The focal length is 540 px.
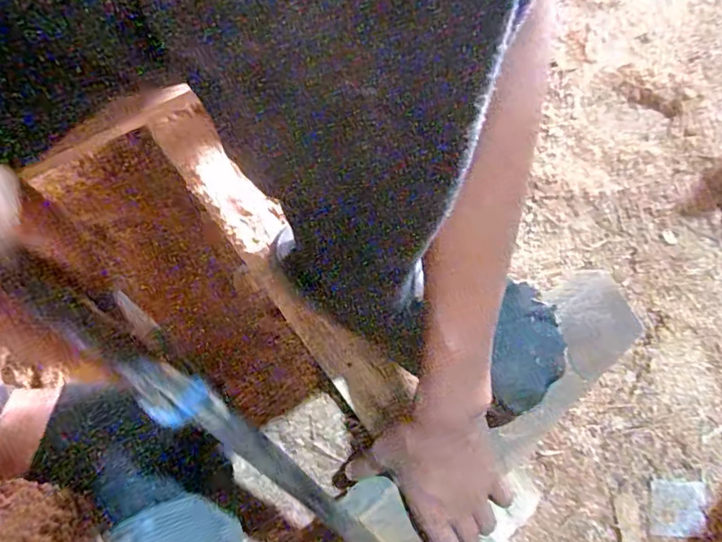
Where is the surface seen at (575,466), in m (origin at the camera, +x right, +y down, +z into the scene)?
(0.197, 0.180, 0.486)

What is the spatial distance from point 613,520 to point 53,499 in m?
0.504

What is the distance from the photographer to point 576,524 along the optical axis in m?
0.479

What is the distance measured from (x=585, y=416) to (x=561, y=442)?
33mm

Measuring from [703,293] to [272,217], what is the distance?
43.2cm

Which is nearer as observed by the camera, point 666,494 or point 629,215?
point 666,494

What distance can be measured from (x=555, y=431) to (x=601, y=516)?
84 millimetres

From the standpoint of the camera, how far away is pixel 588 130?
22.56 inches

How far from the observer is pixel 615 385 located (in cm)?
50.1

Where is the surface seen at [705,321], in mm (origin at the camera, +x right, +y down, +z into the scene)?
(334, 49, 513)

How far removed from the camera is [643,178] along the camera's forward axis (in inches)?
21.69

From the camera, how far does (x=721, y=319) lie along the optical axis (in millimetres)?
513

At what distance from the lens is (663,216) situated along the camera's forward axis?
0.546m

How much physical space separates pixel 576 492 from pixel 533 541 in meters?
0.059

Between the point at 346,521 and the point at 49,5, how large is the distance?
0.438 meters

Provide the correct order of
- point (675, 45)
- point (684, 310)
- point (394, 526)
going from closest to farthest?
point (394, 526) → point (684, 310) → point (675, 45)

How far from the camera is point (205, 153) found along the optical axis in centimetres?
51.1

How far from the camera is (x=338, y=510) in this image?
18.82 inches

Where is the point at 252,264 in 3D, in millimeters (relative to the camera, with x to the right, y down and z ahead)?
(-99, -6, 494)

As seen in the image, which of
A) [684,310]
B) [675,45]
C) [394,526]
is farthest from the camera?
[675,45]

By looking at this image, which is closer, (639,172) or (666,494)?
(666,494)

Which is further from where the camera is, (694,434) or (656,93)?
(656,93)

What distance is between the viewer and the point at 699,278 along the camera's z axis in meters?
0.539
